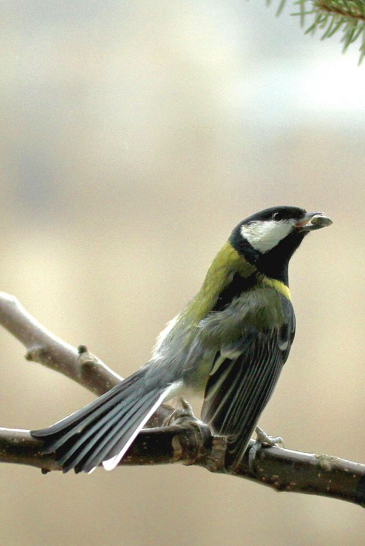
Measured in 3D, the distance from the spot at <256, 443> to the great tit @ <205, 350> is 3.9 cm.
Measured in 3D, the distance from the spot at <198, 338> to the spot at <281, 341> is 3.1 cm.
The great tit lies at roughly 31.9 cm from the camera.
The camera is separated from the spot at <81, 437> by 26.1 cm.
From where the picture was taken, the spot at <198, 338> is about 32.4 cm away.
In camera coordinates, the spot at <256, 443> has a depth of 29.9 cm.
